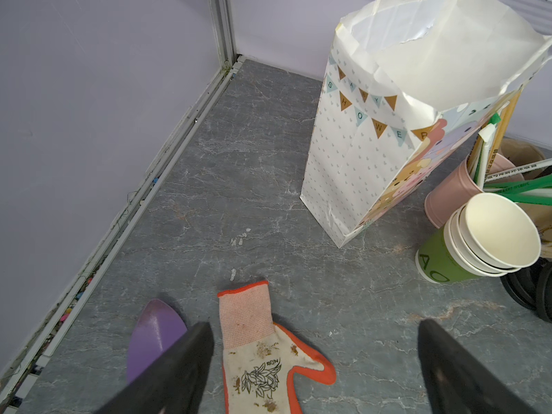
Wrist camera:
Would the test x < width / 2 evaluate to true for the purple scoop located at (160, 328)? Return JSON. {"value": "yes"}
With the origin at the orange-and-white glove located at (266, 354) and x increasing to the left in the image, is the purple scoop located at (160, 328)'s x coordinate negative or positive? Return JSON. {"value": "positive"}
